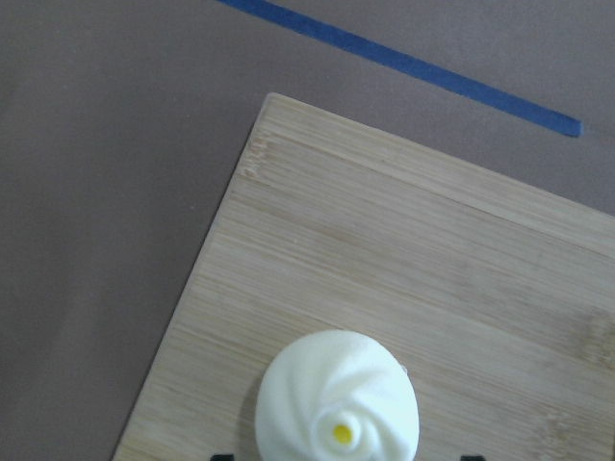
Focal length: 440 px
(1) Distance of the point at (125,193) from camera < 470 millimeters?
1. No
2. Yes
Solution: 2
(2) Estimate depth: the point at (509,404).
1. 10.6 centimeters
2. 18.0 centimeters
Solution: 2
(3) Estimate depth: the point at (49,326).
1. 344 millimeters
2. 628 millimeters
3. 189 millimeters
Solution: 3
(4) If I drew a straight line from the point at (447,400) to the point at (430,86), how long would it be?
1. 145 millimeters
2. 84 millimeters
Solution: 1
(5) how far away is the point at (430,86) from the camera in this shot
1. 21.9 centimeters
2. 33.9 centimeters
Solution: 1
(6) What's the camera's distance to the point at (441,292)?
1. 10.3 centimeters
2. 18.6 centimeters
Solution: 2
